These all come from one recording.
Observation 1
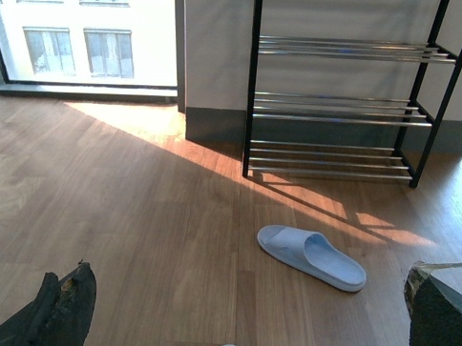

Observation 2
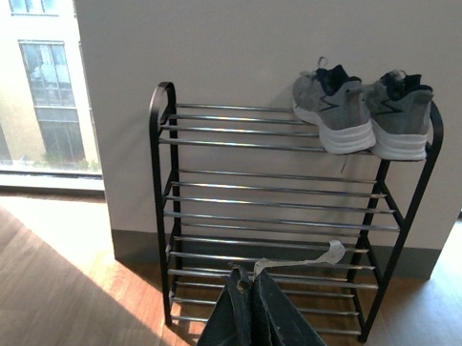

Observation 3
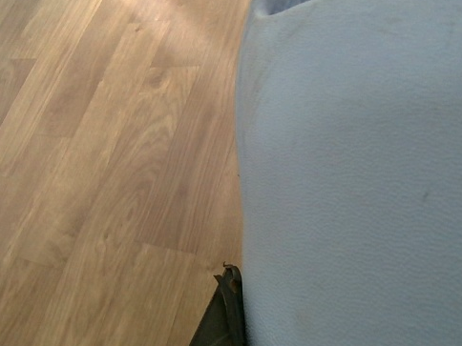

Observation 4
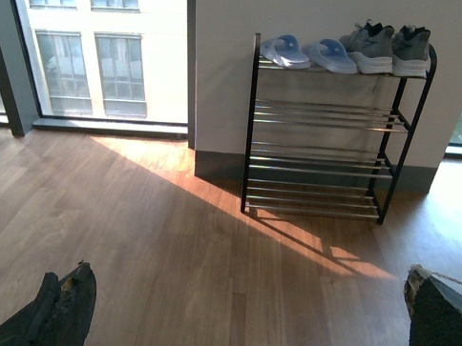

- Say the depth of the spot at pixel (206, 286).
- Around 39.2 inches.
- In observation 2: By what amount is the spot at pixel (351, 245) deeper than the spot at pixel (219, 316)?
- The gap is 36.9 inches.
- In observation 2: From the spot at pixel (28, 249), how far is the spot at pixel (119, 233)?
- About 12.4 inches apart.
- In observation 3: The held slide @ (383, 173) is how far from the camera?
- I'd estimate 2.5 inches.
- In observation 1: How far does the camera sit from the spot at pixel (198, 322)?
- Looks like 26.9 inches.
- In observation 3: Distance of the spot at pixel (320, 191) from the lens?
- 2.7 inches, roughly.
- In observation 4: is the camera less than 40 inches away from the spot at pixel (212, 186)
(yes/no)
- No
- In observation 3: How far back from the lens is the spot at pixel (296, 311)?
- That's 2.7 inches.
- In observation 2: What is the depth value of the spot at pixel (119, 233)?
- 42.0 inches, roughly.
